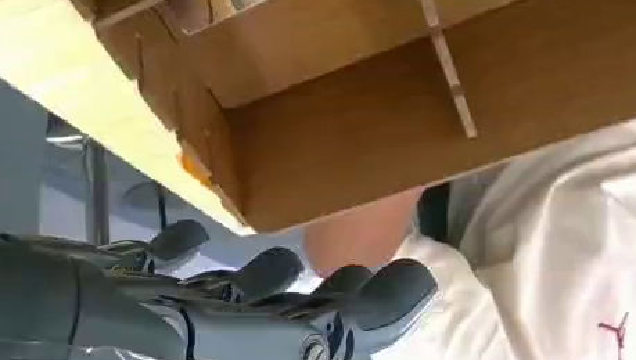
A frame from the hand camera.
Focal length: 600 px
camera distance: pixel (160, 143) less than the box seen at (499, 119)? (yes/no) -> No
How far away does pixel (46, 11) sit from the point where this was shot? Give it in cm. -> 29.2 cm
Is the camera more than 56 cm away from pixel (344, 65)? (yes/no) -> No
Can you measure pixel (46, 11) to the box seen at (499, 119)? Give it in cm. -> 22.5 cm
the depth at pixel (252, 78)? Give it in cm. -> 26.2 cm
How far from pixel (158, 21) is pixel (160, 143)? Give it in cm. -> 22.4 cm
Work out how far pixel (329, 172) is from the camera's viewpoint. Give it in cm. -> 24.9 cm
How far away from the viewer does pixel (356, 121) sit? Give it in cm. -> 25.3 cm
